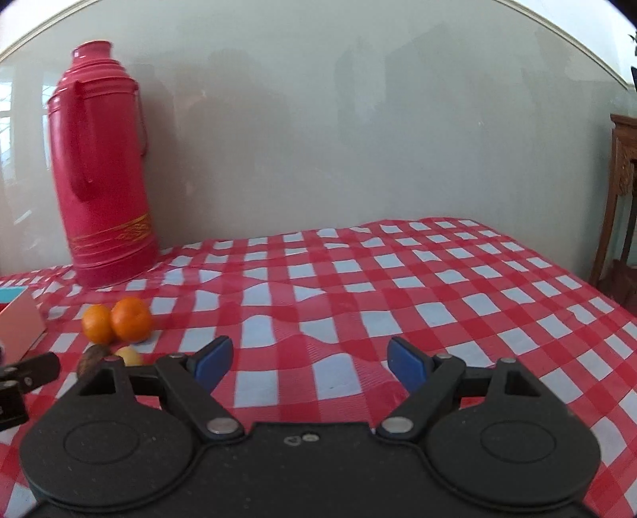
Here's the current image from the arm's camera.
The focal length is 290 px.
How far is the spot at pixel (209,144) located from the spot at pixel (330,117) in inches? around 7.4 inches
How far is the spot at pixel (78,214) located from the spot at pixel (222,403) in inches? around 11.6 inches
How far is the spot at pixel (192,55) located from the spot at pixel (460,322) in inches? around 19.3 inches
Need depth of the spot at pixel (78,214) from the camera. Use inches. around 10.8 inches
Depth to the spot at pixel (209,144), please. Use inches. around 15.8 inches
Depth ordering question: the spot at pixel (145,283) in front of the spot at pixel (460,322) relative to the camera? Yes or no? no
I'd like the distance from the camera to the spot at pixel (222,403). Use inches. around 6.5 inches
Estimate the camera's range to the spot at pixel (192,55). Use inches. around 13.3 inches
